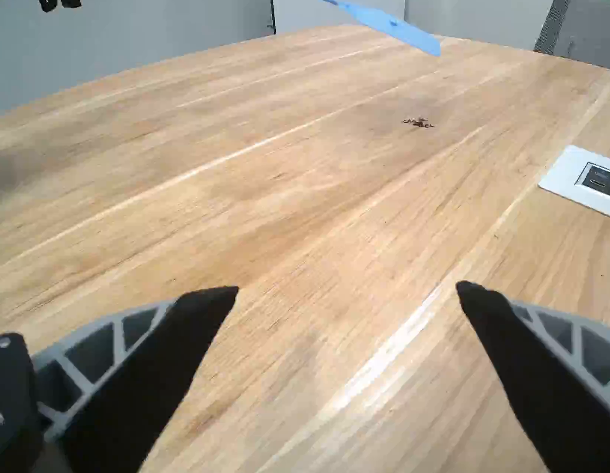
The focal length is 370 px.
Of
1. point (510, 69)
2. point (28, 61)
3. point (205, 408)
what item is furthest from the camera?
point (28, 61)

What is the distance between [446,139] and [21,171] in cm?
51.1

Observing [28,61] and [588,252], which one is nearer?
[588,252]

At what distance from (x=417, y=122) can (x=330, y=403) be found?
0.362 m

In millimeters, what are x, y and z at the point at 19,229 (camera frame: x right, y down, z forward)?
(-269, -2, 325)

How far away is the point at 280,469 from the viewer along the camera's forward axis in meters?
0.168

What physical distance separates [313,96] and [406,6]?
2.727 metres

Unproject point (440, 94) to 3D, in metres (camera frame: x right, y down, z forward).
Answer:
(0.204, -0.215, 0.510)

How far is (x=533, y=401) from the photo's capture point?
7.1 cm

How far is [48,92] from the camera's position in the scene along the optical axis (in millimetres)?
1675

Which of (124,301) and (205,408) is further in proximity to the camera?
(124,301)

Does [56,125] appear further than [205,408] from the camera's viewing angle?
Yes

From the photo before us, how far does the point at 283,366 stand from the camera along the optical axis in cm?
20.9

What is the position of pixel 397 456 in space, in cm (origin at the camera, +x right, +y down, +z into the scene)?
(4.2, 10.5, 16.7)

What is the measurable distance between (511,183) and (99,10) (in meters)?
2.069

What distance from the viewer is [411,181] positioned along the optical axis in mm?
339

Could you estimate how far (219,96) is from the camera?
1.809ft

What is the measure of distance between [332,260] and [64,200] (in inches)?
11.09

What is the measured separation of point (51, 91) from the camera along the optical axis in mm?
1681

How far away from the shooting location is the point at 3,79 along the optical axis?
4.953ft

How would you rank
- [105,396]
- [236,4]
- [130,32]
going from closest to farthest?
[105,396], [130,32], [236,4]

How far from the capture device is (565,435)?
60 millimetres

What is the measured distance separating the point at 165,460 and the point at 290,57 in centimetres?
71.2
